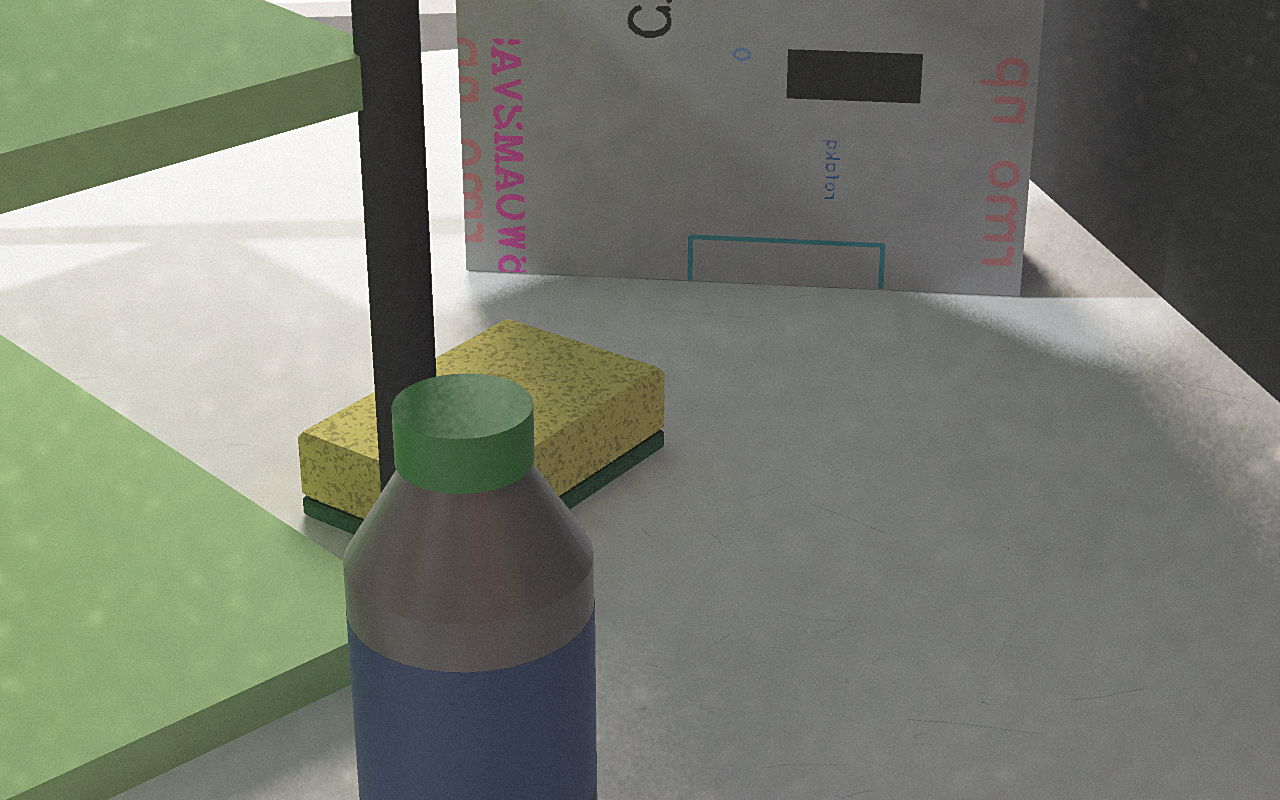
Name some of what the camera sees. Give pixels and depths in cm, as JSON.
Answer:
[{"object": "bottle", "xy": [471, 610], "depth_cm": 47.2}]

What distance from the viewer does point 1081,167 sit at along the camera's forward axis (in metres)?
0.867

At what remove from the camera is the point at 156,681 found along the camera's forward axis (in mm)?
578

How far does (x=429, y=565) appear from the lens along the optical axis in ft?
1.553

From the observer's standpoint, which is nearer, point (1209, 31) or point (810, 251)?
point (1209, 31)

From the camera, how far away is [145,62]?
52.6 centimetres

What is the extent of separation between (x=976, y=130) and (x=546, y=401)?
7.98 inches

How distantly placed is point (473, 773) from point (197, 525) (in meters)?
0.187

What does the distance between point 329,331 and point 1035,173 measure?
0.300 metres

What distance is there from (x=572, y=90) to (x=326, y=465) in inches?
7.84

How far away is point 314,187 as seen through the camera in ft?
2.982

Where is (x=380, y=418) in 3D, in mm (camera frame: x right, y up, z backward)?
(-66, -5, -575)

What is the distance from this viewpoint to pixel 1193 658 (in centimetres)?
61.0

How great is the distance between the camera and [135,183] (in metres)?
0.913

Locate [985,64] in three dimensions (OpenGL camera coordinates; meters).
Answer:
(0.119, 0.115, -0.777)

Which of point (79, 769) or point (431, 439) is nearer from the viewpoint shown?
point (431, 439)

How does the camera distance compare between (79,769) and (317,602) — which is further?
(317,602)

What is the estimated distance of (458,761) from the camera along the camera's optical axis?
1.601 feet
